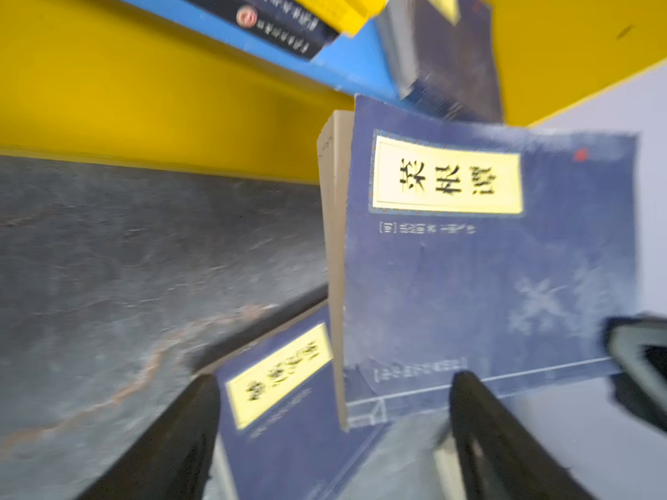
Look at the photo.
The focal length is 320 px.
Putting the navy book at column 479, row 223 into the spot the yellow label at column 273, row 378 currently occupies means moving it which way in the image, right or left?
left
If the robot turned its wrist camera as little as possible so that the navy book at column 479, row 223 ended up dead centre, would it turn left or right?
right
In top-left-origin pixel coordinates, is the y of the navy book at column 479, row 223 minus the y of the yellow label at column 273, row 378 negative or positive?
negative
